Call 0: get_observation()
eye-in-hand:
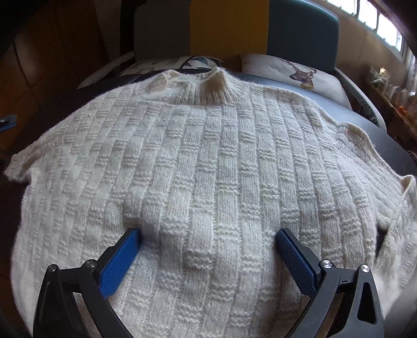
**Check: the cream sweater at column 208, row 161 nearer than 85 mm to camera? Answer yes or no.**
No

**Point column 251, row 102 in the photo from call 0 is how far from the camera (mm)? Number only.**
176

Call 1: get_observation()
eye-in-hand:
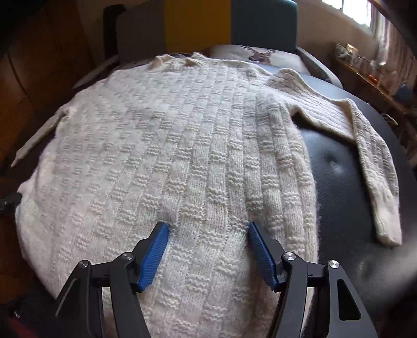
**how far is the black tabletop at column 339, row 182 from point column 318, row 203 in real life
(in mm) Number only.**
49

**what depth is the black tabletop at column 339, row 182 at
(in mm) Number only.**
136

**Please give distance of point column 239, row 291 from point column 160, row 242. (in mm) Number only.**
63

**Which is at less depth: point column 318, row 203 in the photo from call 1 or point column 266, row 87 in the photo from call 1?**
point column 318, row 203 in the photo from call 1

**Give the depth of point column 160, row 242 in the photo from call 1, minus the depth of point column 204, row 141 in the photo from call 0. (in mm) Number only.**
-48

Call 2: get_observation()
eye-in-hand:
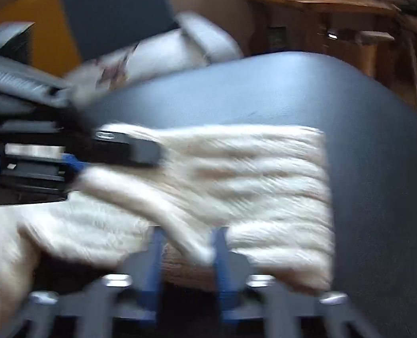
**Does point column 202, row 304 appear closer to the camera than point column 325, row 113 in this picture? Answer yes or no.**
Yes

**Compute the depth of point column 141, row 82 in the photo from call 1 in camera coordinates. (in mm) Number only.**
265

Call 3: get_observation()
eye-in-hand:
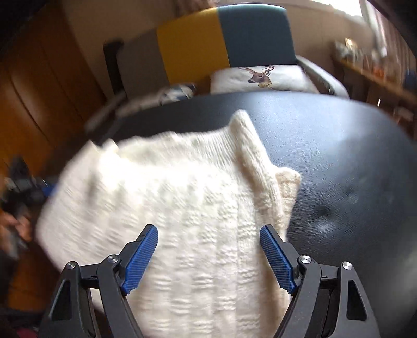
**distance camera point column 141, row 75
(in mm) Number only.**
827

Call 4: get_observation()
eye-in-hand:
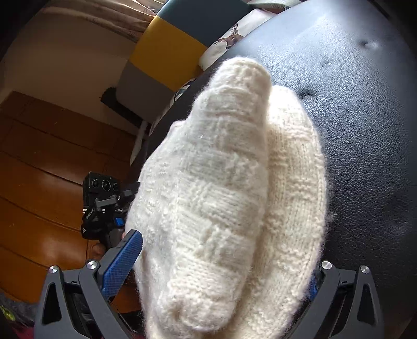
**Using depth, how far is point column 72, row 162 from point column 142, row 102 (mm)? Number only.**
851

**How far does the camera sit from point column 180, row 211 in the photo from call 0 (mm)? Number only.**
110

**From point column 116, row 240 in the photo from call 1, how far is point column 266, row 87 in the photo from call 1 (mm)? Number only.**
296

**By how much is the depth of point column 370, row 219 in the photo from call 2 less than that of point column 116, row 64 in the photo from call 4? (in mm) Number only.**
745

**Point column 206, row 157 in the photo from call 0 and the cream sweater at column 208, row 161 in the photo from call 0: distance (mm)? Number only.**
5

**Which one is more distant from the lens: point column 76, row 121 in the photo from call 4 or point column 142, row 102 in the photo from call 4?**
point column 76, row 121 in the photo from call 4

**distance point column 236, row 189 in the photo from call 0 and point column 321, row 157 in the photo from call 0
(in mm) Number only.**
100

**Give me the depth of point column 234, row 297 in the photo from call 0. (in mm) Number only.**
86

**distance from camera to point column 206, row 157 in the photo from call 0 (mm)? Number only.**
136

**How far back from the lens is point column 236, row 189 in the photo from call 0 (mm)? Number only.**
122

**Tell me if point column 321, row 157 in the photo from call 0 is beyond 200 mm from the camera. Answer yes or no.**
No

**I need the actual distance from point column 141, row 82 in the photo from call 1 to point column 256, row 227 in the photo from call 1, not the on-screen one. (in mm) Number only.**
331

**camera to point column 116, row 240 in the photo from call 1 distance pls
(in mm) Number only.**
107

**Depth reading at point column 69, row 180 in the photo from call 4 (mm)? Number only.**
1005

